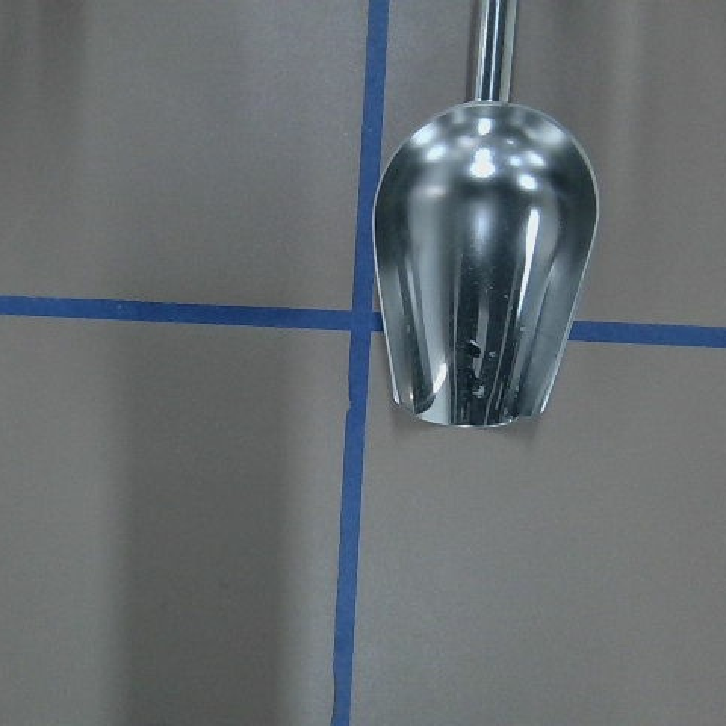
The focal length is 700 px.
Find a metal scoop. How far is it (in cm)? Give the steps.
Position in the image: (484, 215)
Endpoints: (374, 213), (596, 213)
Size in the image = 596 − 374 = 222 px
True size ≈ 9.8 cm
Depth = focal length × true size / size in the image = 700 × 9.8 / 222 = 30.9 cm
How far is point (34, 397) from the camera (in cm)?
36.3
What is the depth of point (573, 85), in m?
0.34
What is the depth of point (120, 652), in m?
0.36
